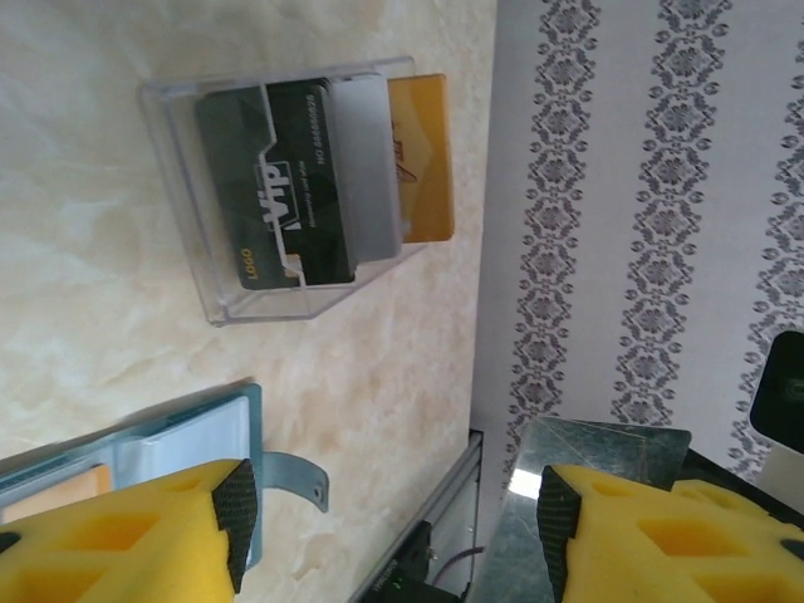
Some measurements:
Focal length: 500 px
Please, the length of the dark card printed LOGO near x=274, y=182? Round it.
=> ~1 inch.
i need the depth for the yellow-orange credit card near x=420, y=113
Round it.
=> ~10 inches.
